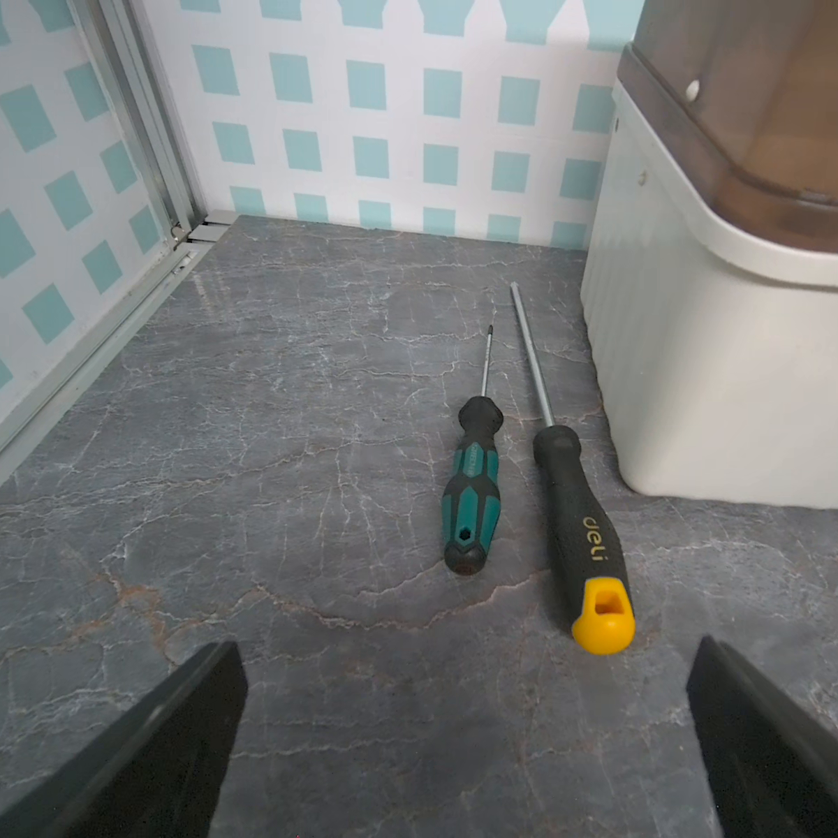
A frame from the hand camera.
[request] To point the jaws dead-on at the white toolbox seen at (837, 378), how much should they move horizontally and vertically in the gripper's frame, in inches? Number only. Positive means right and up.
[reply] [5.1, 0.9]
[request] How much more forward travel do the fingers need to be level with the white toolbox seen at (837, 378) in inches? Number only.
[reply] 3.4
